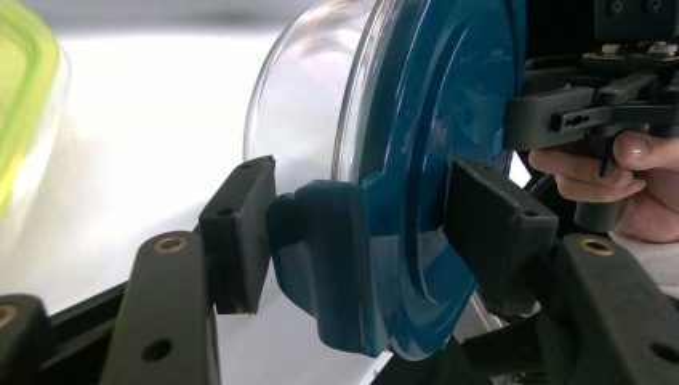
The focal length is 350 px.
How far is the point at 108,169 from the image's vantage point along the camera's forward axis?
0.571ft

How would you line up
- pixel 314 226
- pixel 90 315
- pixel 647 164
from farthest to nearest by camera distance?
pixel 647 164
pixel 314 226
pixel 90 315

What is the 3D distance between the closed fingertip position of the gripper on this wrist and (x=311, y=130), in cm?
2.0

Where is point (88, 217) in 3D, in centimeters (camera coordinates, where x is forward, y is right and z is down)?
(16.1, -11.7, 1.1)

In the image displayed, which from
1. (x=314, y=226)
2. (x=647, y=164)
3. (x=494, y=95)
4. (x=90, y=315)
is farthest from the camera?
(x=647, y=164)

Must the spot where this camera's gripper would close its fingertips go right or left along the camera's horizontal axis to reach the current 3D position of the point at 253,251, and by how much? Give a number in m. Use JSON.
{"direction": "left", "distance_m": 0.026}

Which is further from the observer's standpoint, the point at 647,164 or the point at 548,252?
the point at 647,164

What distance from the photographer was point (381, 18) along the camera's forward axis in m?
0.091

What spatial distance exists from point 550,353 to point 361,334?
0.043 metres

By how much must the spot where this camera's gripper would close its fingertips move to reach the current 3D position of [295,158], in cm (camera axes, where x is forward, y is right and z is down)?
(0.8, -1.9, -0.7)

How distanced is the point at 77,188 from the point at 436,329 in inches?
6.82

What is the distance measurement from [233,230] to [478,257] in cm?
6.4

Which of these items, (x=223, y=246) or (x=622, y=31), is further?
(x=622, y=31)

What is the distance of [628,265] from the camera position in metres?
0.065

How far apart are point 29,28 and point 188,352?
150mm

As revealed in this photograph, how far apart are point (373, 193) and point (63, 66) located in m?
0.135

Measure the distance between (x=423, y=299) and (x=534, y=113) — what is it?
3.63 inches

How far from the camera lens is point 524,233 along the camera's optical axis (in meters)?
0.077

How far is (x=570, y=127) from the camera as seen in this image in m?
0.151

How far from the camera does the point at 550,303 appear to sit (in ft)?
0.236

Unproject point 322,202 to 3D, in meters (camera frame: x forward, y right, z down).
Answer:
(0.084, -0.004, 0.002)

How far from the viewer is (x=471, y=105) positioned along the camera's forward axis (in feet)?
0.402

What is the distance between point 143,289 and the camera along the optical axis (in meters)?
0.061

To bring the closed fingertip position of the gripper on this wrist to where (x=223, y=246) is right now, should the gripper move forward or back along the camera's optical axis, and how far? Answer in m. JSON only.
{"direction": "back", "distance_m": 0.030}

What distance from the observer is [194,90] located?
22.2 centimetres

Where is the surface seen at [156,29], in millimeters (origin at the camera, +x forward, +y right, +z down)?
(220, -117, -104)
